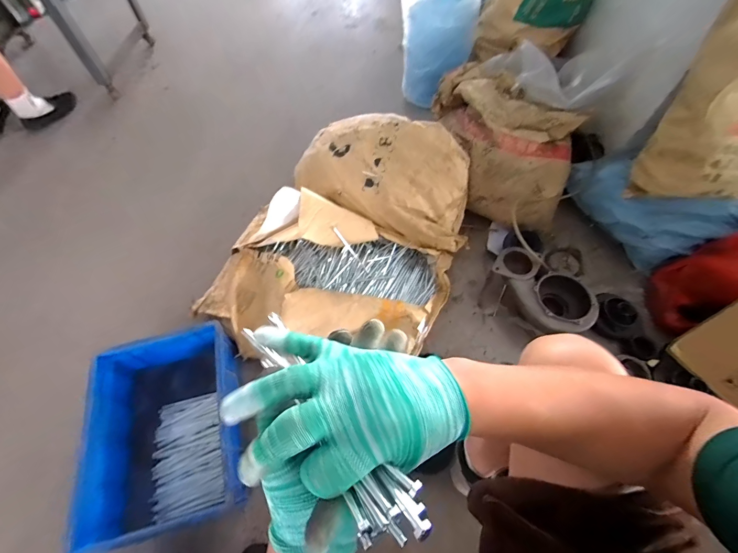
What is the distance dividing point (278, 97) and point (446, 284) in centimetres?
93.7

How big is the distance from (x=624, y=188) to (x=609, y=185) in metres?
0.036

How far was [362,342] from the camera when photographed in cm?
28.1

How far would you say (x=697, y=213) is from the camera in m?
0.849

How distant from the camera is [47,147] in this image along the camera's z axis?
1410mm

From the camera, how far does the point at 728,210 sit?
2.740 feet

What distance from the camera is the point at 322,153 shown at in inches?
39.61

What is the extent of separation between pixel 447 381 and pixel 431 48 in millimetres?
1323

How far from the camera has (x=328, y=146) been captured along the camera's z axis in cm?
100.2

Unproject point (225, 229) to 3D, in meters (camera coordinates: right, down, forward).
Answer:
(-0.547, -0.180, 1.223)

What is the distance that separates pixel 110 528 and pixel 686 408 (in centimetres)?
93.5

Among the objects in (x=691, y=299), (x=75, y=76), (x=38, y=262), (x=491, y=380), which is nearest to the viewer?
(x=491, y=380)

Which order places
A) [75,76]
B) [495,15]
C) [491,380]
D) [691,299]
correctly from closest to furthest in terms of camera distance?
1. [491,380]
2. [691,299]
3. [495,15]
4. [75,76]

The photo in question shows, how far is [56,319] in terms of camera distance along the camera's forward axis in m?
0.959

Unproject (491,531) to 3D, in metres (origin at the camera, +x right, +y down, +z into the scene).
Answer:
(0.154, 0.321, 0.404)

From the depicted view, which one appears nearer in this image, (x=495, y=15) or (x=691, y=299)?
(x=691, y=299)

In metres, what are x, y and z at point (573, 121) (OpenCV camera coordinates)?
(0.601, -0.455, 0.945)

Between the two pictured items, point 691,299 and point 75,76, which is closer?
point 691,299

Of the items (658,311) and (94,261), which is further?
(94,261)

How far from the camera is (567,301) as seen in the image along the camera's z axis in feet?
2.922

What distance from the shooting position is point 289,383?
21.6 centimetres

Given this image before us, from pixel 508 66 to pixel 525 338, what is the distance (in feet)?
2.790

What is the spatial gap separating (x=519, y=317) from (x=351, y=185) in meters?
0.606
